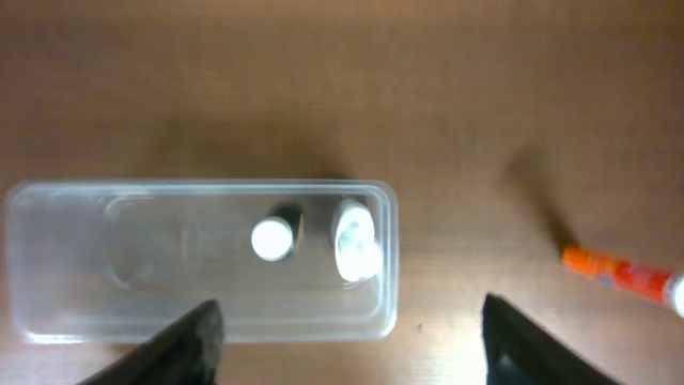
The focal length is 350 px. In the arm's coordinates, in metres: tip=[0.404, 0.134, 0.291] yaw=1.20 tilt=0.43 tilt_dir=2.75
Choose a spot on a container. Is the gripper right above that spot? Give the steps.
Container: at (126, 250)
Where the gripper would land: (336, 233)
Offset right in the picture: about -0.239 m
Offset up in the picture: about -0.034 m
Picture right, in the arm's axes = (cos(yaw), sin(yaw)) = (cos(1.20), sin(1.20)) = (0.362, 0.932)
Picture up, in the arm's axes = (-sin(yaw), cos(yaw)) = (-0.932, 0.362)
Move = offset right * picture right + offset up * picture up = -0.239 * (0.362, 0.932) + (-0.034) * (-0.932, 0.362) = (-0.055, -0.235) m
Target = tip + move = (0.404, 0.134) + (-0.055, -0.235) = (0.349, -0.101) m
Length of the move = sqrt((-0.055)^2 + (-0.235)^2) = 0.241 m
Lined up (within 0.02 m)? 0.241 >= 0.02, so no
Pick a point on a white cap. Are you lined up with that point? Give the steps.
White cap: at (271, 233)
Where the gripper would land: (336, 233)
Offset right in the picture: about -0.053 m
Offset up in the picture: about 0.001 m
Picture right, in the arm's axes = (cos(yaw), sin(yaw)) = (cos(1.20), sin(1.20)) = (0.362, 0.932)
Picture up, in the arm's axes = (-sin(yaw), cos(yaw)) = (-0.932, 0.362)
Move = offset right * picture right + offset up * picture up = -0.053 * (0.362, 0.932) + 0.001 * (-0.932, 0.362) = (-0.020, -0.049) m
Target = tip + move = (0.404, 0.134) + (-0.020, -0.049) = (0.384, 0.085) m
Length of the move = sqrt((-0.020)^2 + (-0.049)^2) = 0.053 m
Lined up (within 0.02 m)? 0.053 >= 0.02, so no
